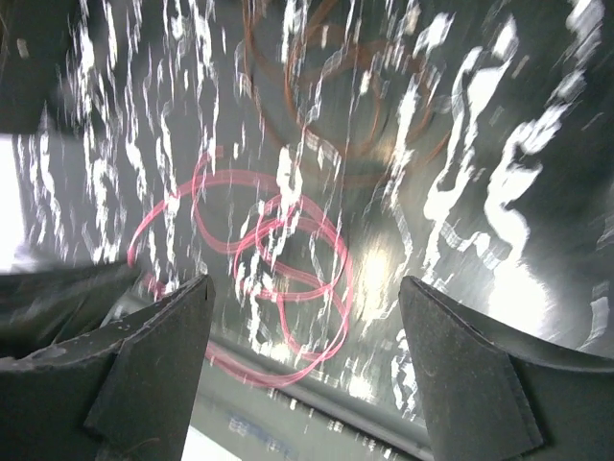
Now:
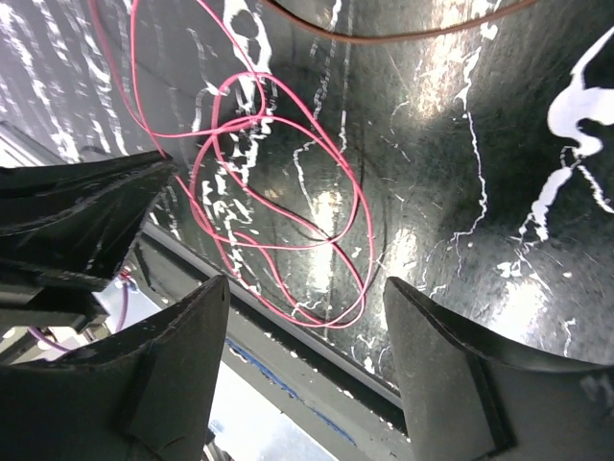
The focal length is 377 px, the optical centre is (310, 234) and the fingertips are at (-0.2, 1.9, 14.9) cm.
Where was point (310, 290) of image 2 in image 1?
[312, 332]
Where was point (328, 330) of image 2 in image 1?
[324, 364]
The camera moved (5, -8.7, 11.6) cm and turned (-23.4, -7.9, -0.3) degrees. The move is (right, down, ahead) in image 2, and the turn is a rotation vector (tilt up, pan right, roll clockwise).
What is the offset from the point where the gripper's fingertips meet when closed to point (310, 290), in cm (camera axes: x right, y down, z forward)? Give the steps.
Match in image 1: (312, 332)
Lens distortion: small
Without the rotation = (312, 332) rotated by (23.4, 7.9, 0.3) degrees = (364, 176)
Disparity in y = 176 - 290 = -114 px
Pixels from centre = 176 - 234 = -58 px
Depth = (focal length * move down - pixels from centre * move ahead) / disparity = (377 * (-8.7) - (-58) * 11.6) / (-114) = (-3279.9 - (-672.8)) / (-114) = -2607.1 / (-114) = 22.9 cm
Right of the camera = (x - centre x) * depth / focal length = (310 - 310) * 22.9 / 377 = 0.0 cm
Down from the camera = (y - centre y) * depth / focal length = (290 - 234) * 22.9 / 377 = 3.4 cm
From the fingertips = (right, down, depth) - fingertips = (0.0, 3.4, 22.9) - (-0.2, 1.9, 14.9) = (0.2, 1.5, 8.0) cm
Between the fingers? no
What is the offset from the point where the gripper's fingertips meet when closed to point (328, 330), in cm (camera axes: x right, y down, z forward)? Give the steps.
Match in image 1: (324, 364)
Lens distortion: small
Without the rotation = (324, 364) rotated by (23.4, 7.9, 0.3) degrees = (375, 206)
Disparity in y = 206 - 330 = -124 px
Pixels from centre = 206 - 234 = -28 px
Depth = (focal length * move down - pixels from centre * move ahead) / disparity = (377 * (-8.7) - (-28) * 11.6) / (-124) = (-3279.9 - (-324.8)) / (-124) = -2955.1 / (-124) = 23.8 cm
Right of the camera = (x - centre x) * depth / focal length = (328 - 310) * 23.8 / 377 = 1.1 cm
Down from the camera = (y - centre y) * depth / focal length = (330 - 234) * 23.8 / 377 = 6.1 cm
From the fingertips = (right, down, depth) - fingertips = (1.1, 6.1, 23.8) - (-0.2, 1.9, 14.9) = (1.3, 4.2, 8.9) cm
Between the fingers? no
